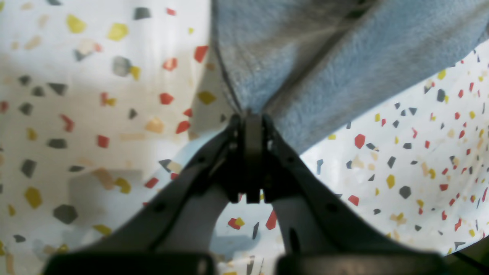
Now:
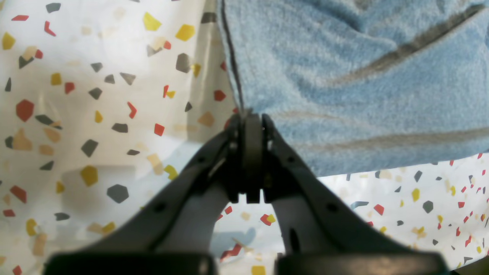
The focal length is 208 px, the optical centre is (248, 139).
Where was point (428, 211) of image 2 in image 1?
[405, 196]
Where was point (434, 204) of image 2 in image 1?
[411, 189]
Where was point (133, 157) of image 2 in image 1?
[80, 171]
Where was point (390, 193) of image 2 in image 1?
[363, 183]
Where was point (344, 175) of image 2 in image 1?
[314, 169]
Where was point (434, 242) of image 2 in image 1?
[417, 228]
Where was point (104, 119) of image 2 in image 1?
[43, 135]
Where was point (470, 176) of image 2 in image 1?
[452, 157]
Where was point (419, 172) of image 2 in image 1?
[392, 158]
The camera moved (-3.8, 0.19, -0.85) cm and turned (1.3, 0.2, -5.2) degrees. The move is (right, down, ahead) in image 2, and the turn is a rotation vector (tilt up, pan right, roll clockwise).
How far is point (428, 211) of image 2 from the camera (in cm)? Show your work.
In image 1: (405, 196)
Lens distortion: small
With the camera's turn undone = (405, 196) rotated by (-1.3, -0.2, 5.2) degrees = (399, 215)
Shift in x = 399 - 428 = -29 px
Pixels from centre = 399 - 248 = 151 px
Depth = (focal length * move right - pixels from centre * move ahead) / shift = (208 * (-3.8) - 151 * (-0.85)) / (-29) = (-790.4 - (-128.35)) / (-29) = -662.05 / (-29) = 22.8 cm
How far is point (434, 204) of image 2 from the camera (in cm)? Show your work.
In image 1: (411, 189)
Lens distortion: small
With the camera's turn undone = (411, 189) rotated by (-1.3, -0.2, 5.2) degrees = (405, 209)
Shift in x = 405 - 434 = -29 px
Pixels from centre = 405 - 248 = 157 px
Depth = (focal length * move right - pixels from centre * move ahead) / shift = (208 * (-3.8) - 157 * (-0.85)) / (-29) = (-790.4 - (-133.45)) / (-29) = -656.95 / (-29) = 22.7 cm
